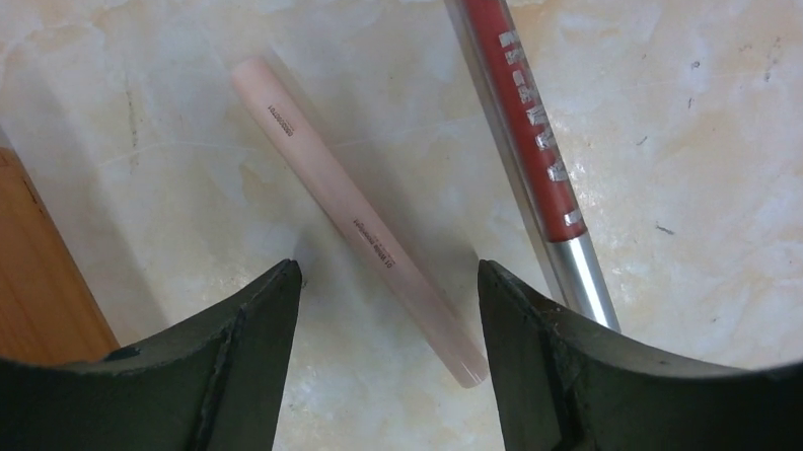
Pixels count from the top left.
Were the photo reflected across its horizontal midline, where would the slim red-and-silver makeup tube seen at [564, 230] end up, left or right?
right
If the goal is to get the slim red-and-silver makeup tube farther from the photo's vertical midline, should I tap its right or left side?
left
